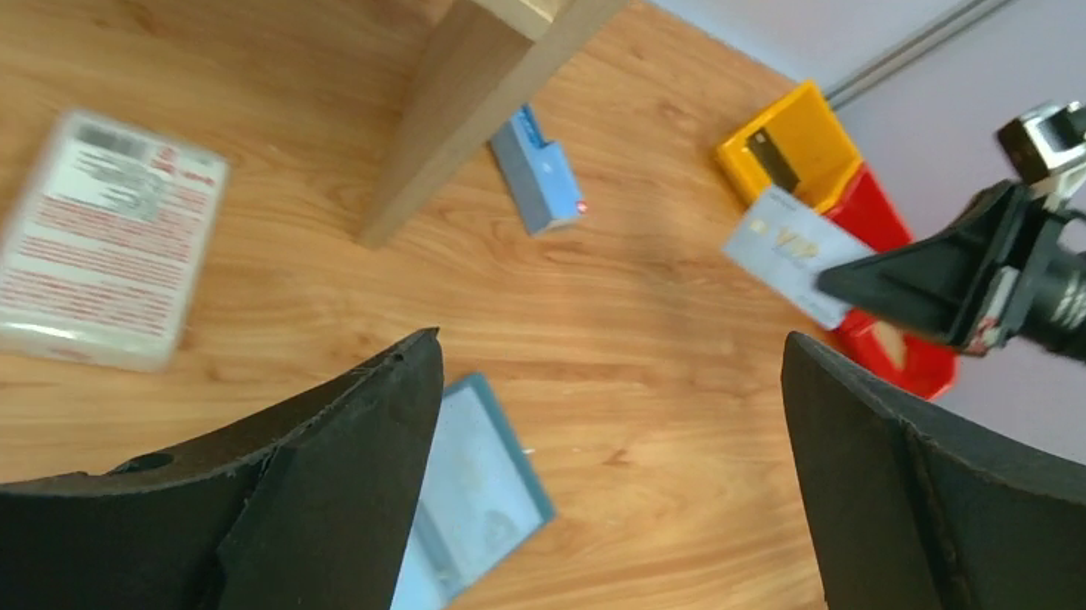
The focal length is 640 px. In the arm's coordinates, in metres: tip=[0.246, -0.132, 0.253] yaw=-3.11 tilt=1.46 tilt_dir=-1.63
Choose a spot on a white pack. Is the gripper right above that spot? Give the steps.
White pack: at (98, 251)
Where the gripper would land: (294, 502)
Gap right in the image ≈ -0.113 m
Gap up in the image ≈ 0.086 m
Image right, in the arm's axes = (cos(yaw), sin(yaw)) = (cos(-3.11), sin(-3.11)) = (-1.000, -0.032)
Image up, in the arm's axes = (-sin(yaw), cos(yaw)) = (0.032, -1.000)
Move = gap right × image right + gap up × image up = -0.113 × (-1.000, -0.032) + 0.086 × (0.032, -1.000) = (0.116, -0.082) m
Target = tip + move = (0.246, -0.132) + (0.116, -0.082) = (0.362, -0.214) m
Distance to move = √(0.116² + (-0.082)²) = 0.142 m
Lined up (within 0.02 m)? 0.142 ≥ 0.02, so no
